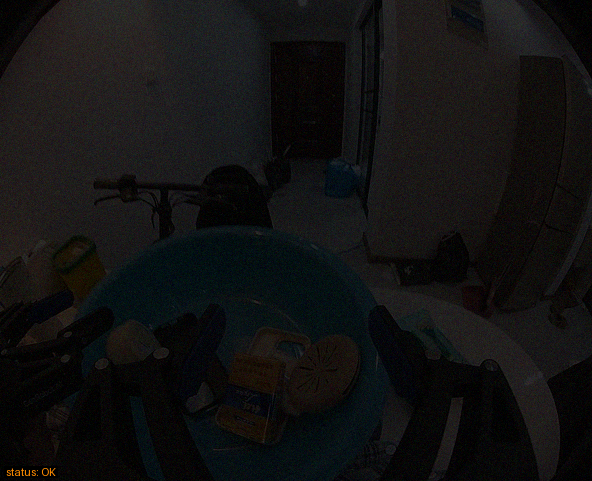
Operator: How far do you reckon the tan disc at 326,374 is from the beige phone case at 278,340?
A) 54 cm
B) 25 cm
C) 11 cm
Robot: C) 11 cm
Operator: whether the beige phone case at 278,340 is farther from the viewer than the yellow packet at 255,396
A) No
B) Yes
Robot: B) Yes
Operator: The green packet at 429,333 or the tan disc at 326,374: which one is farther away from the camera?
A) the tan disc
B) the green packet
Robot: B) the green packet
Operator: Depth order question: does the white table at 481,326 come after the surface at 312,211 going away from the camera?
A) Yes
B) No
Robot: B) No
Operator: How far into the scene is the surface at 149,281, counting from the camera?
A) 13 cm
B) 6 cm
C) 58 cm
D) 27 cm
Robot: D) 27 cm
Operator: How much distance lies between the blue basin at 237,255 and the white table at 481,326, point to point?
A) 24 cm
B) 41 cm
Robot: B) 41 cm
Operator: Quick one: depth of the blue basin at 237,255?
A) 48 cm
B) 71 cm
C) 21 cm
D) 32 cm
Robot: D) 32 cm
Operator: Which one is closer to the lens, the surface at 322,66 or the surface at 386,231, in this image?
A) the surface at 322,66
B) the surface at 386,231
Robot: B) the surface at 386,231
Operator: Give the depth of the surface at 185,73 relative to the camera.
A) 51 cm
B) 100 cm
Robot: B) 100 cm
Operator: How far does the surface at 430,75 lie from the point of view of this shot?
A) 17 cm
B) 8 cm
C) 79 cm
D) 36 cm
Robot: C) 79 cm
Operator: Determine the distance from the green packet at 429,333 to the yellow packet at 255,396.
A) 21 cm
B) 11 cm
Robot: A) 21 cm
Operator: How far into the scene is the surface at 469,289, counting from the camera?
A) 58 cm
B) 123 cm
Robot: B) 123 cm
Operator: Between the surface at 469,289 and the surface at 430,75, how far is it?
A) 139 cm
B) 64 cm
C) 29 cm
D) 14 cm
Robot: A) 139 cm
